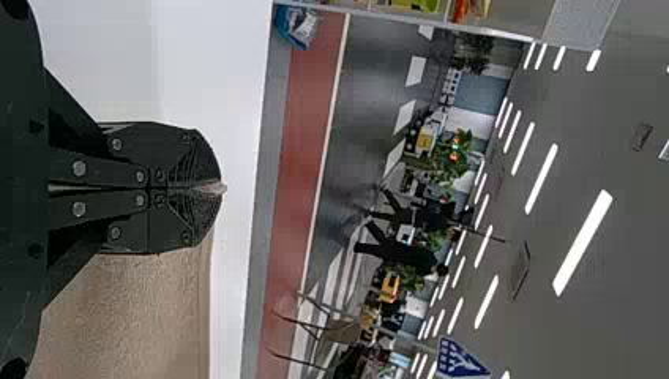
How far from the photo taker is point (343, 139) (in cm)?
367.8

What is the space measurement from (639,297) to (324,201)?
9.081 feet

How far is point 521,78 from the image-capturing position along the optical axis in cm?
1094.5

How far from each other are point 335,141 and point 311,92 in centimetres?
94.8

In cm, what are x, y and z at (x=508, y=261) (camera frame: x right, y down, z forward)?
(316.6, 133.4, 618.3)

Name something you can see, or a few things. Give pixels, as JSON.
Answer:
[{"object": "towel", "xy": [133, 315]}]

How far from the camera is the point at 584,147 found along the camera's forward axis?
4450 millimetres

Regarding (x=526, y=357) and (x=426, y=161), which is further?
(x=426, y=161)

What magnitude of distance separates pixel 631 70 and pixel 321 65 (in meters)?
3.691

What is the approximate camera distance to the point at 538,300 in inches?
170.48

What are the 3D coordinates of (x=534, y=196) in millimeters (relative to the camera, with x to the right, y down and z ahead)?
(3428, 147, 5842)

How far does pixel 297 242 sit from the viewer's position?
328.9 centimetres

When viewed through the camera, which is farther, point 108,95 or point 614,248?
point 614,248

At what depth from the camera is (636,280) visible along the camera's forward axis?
264.2 cm

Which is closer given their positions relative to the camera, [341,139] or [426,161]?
[341,139]

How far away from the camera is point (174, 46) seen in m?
0.303

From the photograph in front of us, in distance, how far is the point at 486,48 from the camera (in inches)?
476.28

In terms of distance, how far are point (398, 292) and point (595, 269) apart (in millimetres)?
7644
